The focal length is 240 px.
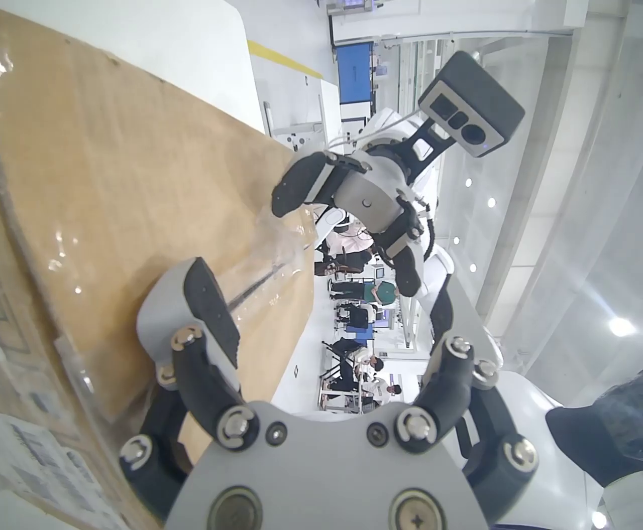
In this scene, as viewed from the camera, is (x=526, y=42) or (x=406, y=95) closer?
(x=526, y=42)

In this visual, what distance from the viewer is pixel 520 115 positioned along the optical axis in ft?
0.49

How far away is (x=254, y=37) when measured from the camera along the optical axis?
1.96 meters

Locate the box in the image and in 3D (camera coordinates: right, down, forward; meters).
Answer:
(99,176), at (-0.082, -0.032, 0.081)

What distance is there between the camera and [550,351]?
18.790 ft

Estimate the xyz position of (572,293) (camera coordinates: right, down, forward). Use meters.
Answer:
(5.500, 0.647, 5.058)

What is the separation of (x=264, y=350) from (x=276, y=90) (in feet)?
9.71

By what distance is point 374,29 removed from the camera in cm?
571.5

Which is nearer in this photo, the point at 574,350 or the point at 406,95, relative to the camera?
the point at 574,350

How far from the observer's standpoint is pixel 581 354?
4.96m

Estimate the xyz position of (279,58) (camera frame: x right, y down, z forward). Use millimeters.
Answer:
(-536, -2251, 2513)

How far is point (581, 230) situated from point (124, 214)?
718.1cm

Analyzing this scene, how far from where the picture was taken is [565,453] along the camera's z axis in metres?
0.34

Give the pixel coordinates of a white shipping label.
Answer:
(46, 462)

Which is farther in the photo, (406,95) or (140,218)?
(406,95)

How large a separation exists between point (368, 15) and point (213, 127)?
822.7 centimetres

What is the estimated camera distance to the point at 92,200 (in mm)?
79

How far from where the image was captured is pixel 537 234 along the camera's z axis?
552.4 cm

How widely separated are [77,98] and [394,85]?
9.15 meters
